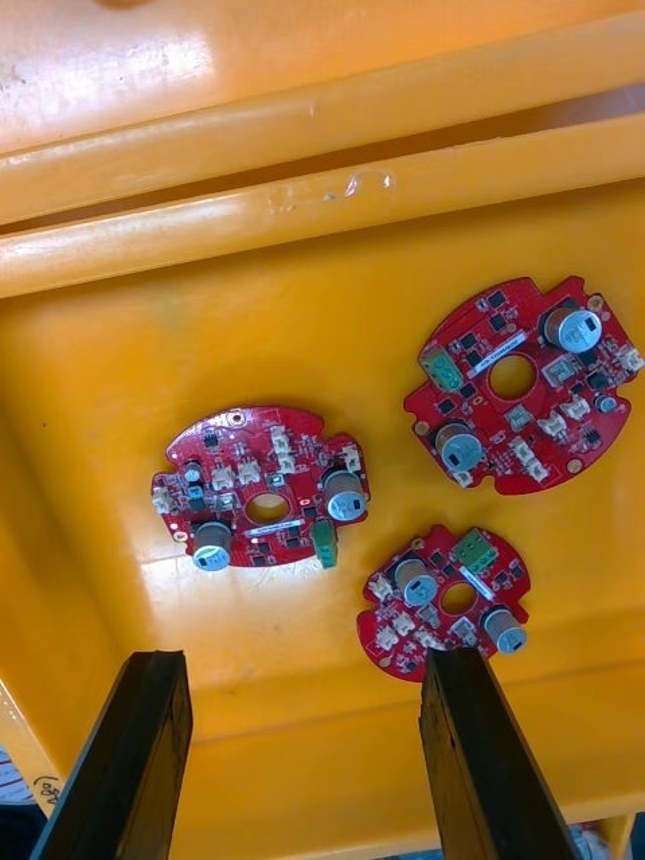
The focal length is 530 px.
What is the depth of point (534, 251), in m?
0.204
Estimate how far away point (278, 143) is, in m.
0.126
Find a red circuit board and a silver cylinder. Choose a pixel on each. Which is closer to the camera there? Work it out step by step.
Red circuit board: pixel (507, 578), depth: about 26.5 cm
Silver cylinder: pixel (571, 329), depth: about 19.4 cm
Depths: 19.4 < 26.5
Answer: silver cylinder
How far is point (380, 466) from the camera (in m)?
0.237
